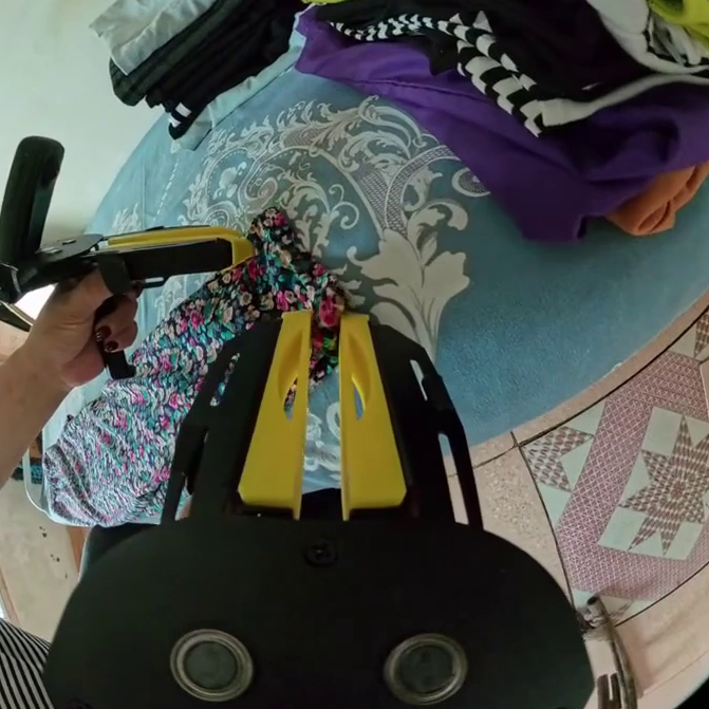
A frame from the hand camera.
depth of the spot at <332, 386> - 10.0 inches.
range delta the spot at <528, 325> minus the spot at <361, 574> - 5.9 inches.
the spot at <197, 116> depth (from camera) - 17.3 inches.
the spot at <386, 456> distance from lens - 2.8 inches.
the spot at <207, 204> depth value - 16.6 inches.
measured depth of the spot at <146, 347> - 15.1 inches.
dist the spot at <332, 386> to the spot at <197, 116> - 24.7 inches.
